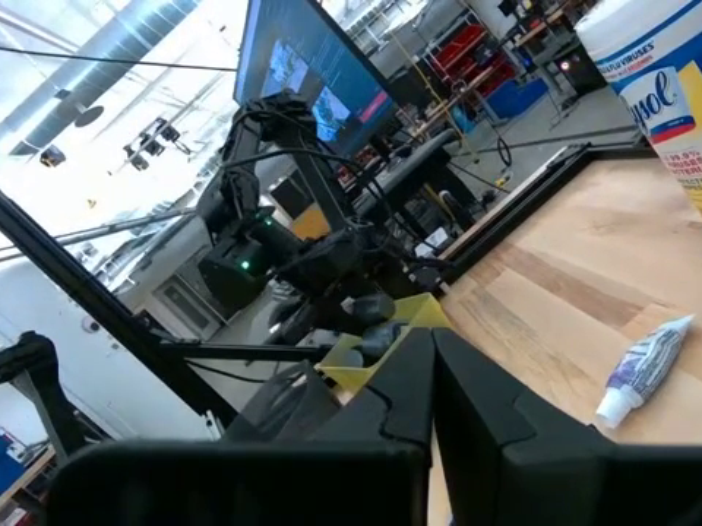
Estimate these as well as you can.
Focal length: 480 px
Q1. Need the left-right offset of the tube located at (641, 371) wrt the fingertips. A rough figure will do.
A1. right by 6 in

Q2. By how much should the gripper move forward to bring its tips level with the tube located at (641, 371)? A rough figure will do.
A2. roughly 7 in

